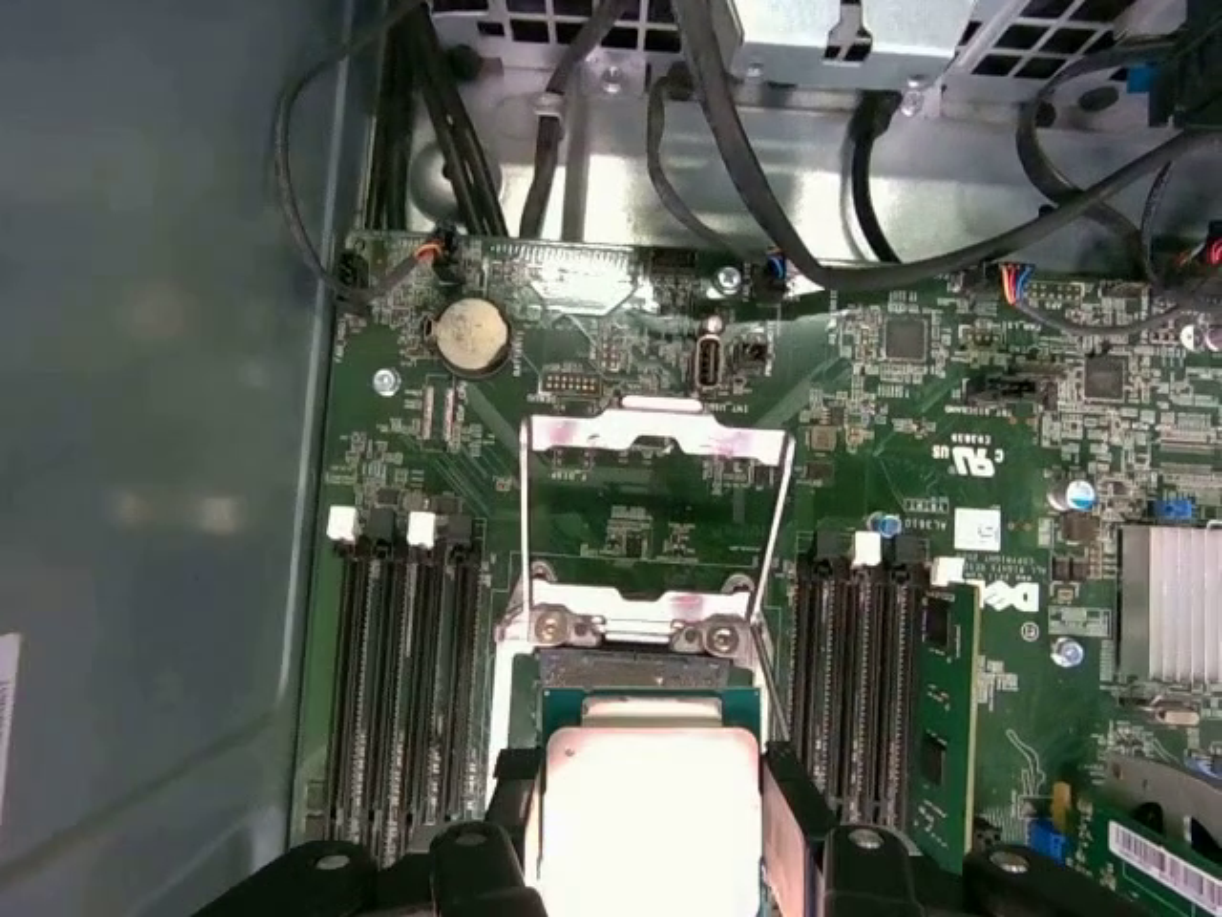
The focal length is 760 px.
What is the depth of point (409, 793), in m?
0.203
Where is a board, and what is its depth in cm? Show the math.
Pixel: (944, 419)
Opposite edges: (317, 548), (1119, 559)
Size in the image = √((1119 - 317)² + (559 - 548)²) = 802 px
Physical size ≈ 22.4 cm
Depth = focal length · physical size / size in the image = 760 · 22.4 / 802 = 21.2 cm
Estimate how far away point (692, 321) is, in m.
0.216
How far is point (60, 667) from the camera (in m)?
0.115
